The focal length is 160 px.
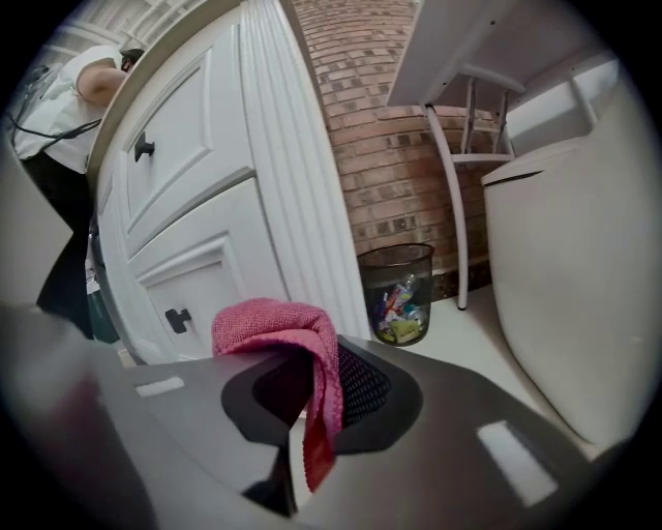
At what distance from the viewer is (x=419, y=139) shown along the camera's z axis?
448 millimetres

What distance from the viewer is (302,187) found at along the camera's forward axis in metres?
0.09

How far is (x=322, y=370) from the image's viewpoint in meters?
0.09

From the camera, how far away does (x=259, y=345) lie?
0.07 metres

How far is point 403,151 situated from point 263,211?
617 mm

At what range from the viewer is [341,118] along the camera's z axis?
46.8 centimetres

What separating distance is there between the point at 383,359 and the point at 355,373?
0.072 ft

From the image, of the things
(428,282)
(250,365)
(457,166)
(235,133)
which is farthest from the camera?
(457,166)

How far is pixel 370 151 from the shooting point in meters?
0.49

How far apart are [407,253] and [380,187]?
25.9cm

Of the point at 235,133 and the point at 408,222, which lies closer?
the point at 235,133

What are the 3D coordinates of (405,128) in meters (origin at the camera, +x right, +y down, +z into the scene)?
(0.286, -0.496, 0.445)

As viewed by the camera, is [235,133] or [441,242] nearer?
[235,133]

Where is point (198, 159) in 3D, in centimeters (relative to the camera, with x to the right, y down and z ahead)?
(-10.8, -8.3, 9.1)

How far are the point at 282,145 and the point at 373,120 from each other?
24.43 inches

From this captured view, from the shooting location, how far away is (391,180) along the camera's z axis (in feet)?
1.67

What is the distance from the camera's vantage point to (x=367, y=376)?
0.07 m

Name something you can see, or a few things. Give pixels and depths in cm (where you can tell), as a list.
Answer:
- fluted corner post (295, 186): 8.7 cm
- brick wall (384, 134): 46.4 cm
- mesh waste bin (399, 289)
- cloth (277, 322): 8.2 cm
